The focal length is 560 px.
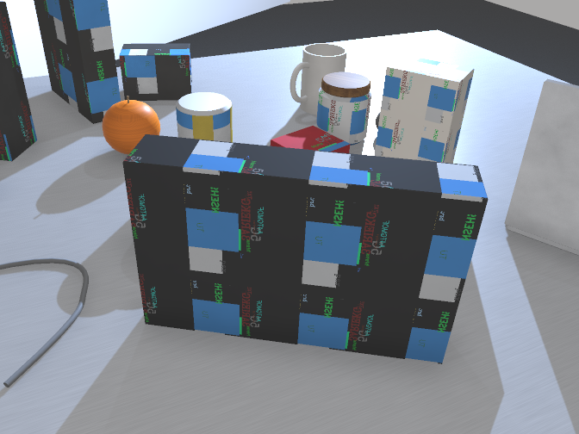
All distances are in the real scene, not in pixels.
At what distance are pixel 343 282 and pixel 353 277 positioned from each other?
0.035 feet

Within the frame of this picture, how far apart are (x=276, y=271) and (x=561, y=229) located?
0.38 meters

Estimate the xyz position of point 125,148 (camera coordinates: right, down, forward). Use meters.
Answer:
(-0.237, -0.099, 0.805)

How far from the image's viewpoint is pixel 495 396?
0.49m

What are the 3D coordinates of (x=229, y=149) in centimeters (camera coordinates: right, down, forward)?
(-5.1, -5.7, 47.1)

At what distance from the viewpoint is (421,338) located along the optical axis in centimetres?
50.7

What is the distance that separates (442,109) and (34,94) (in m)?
0.74

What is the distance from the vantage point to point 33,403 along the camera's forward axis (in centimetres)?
46.5

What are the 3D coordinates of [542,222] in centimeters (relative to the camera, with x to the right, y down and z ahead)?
(30.1, 0.7, 67.5)

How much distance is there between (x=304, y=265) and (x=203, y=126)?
0.31 m

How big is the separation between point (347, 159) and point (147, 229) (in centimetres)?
18.1

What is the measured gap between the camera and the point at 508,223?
0.70m

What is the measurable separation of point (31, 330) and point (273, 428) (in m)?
0.26

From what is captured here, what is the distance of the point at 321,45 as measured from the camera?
3.259ft

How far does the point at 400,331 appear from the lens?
19.91 inches

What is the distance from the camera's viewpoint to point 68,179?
771 millimetres

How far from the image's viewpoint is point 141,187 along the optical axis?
18.02 inches

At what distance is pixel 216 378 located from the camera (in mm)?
495
